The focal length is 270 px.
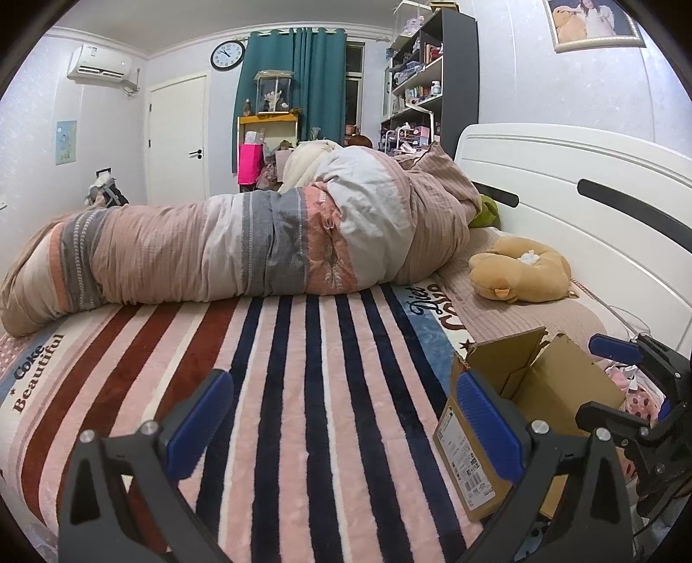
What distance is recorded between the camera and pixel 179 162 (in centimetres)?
244.7

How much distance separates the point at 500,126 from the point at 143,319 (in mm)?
1520

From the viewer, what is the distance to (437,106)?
1321mm

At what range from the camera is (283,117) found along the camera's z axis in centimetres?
221.7

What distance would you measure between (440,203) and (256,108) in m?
2.574

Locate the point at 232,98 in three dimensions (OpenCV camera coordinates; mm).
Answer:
(-1274, -2202, 2198)

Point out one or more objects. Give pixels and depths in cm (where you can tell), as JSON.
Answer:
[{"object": "white headboard", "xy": [584, 195]}, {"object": "blanket", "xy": [303, 390], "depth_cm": 40.8}, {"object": "tan plush toy", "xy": [519, 273], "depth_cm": 49.9}, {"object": "box", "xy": [551, 386], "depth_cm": 25.7}, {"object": "rolled quilt", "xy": [260, 247], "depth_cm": 56.4}]

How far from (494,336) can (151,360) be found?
0.688 metres

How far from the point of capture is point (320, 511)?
0.759 feet

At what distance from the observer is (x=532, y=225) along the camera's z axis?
78.5 centimetres

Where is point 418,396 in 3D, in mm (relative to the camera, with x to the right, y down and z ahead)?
(120, 170, 404)

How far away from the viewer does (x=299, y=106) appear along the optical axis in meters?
2.284

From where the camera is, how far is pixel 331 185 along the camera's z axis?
61.0cm

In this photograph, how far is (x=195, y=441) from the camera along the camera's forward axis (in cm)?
7.1

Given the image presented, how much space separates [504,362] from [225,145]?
3.232m

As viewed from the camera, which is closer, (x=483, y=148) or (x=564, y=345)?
(x=564, y=345)

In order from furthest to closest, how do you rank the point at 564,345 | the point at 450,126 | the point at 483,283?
the point at 450,126 > the point at 483,283 > the point at 564,345

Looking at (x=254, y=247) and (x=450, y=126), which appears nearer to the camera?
(x=254, y=247)
